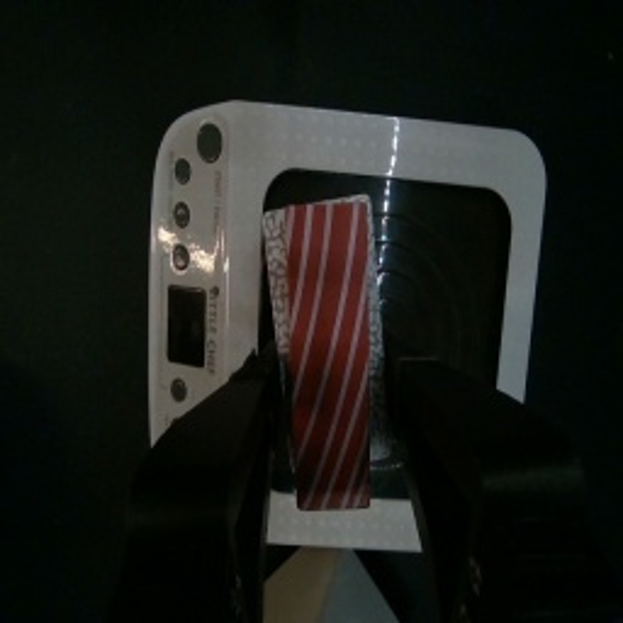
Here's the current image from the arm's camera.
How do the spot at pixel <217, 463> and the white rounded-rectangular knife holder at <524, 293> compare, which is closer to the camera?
the spot at pixel <217, 463>
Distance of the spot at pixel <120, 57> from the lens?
18.7 centimetres
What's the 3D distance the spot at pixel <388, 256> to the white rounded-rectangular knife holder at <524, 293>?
6.6 centimetres
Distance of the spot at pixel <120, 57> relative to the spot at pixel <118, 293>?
8.8 centimetres
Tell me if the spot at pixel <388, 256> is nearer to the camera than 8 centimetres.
no
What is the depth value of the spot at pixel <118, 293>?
19.5 centimetres
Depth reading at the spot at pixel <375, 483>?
18.1 centimetres
